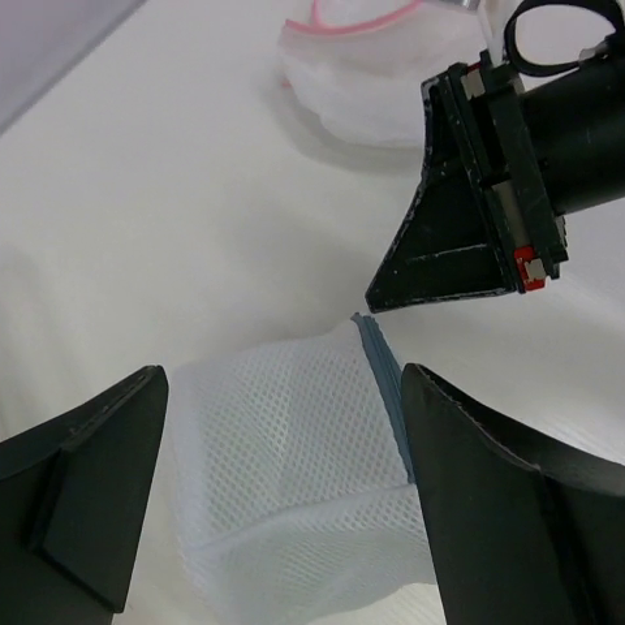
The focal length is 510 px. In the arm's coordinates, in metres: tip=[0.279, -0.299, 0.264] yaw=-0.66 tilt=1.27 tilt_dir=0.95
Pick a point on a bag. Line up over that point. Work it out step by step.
Bag: pixel (300, 517)
Spot straight below the gripper: (311, 434)
Error right in the picture ≈ -0.005 m
Error up in the picture ≈ -0.036 m
Picture right, in the arm's axes = (cos(yaw), sin(yaw)) = (cos(-0.66), sin(-0.66)) = (0.790, -0.613)
Picture up, in the arm's axes = (-sin(yaw), cos(yaw)) = (0.613, 0.790)
Move = error right · picture right + error up · picture up = -0.005 · (0.790, -0.613) + (-0.036) · (0.613, 0.790) = (-0.026, -0.025) m
New position = tip + move = (0.279, -0.299) + (-0.026, -0.025) = (0.253, -0.324) m
Length of the move = √((-0.026)² + (-0.025)²) = 0.036 m
Lined up already (within 0.02 m)? 0.036 ≥ 0.02, so no
